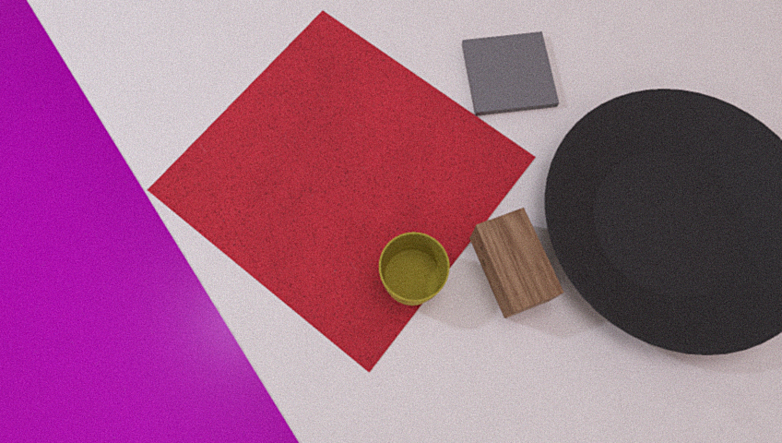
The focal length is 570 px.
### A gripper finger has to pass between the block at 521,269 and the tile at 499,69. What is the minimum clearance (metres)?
0.111 m

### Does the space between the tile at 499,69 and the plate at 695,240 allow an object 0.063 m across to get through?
no

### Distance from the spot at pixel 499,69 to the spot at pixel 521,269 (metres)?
0.212 m

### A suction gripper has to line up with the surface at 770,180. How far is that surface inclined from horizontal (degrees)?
28°

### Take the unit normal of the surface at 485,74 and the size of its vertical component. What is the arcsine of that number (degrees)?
90°

